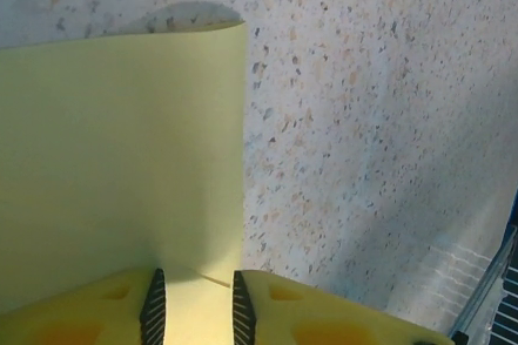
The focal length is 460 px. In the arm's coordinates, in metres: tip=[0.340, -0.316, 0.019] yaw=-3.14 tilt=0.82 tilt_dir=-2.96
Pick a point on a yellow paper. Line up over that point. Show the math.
Yellow paper: pixel (51, 183)
Where the gripper would land: (173, 275)
Gap right in the picture ≈ -0.025 m
Gap up in the picture ≈ 0.031 m
Picture right, in the arm's axes = (cos(yaw), sin(yaw)) = (cos(-3.14), sin(-3.14)) = (-1.000, -0.002)
Picture up, in the arm's axes = (-sin(yaw), cos(yaw)) = (0.002, -1.000)
Move = gap right × picture right + gap up × picture up = -0.025 × (-1.000, -0.002) + 0.031 × (0.002, -1.000) = (0.025, -0.031) m
New position = tip + move = (0.340, -0.316) + (0.025, -0.031) = (0.365, -0.347) m
Distance to move = √(0.025² + (-0.031)²) = 0.040 m
Lined up before moving (within 0.02 m)? 0.040 ≥ 0.02, so no
